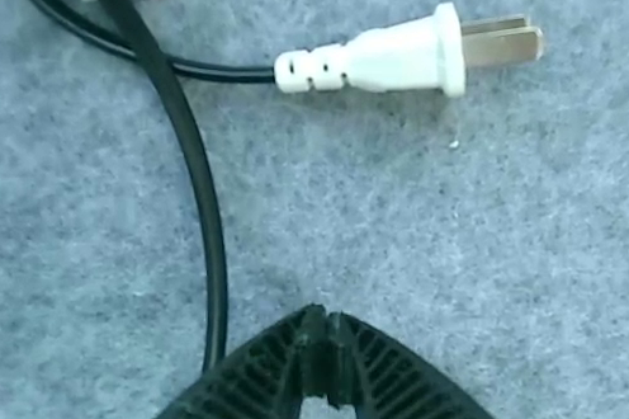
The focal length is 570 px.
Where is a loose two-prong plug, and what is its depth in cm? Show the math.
Position in the image: (406, 52)
Endpoints: (318, 91), (531, 24)
Size in the image = sqrt((531 - 318)**2 + (91 - 24)**2) = 223 px
True size ~ 4.7 cm
Depth = focal length * true size / size in the image = 570 * 4.7 / 223 = 12.0 cm
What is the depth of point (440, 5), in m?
0.120
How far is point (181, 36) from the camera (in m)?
0.133
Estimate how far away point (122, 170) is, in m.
0.137
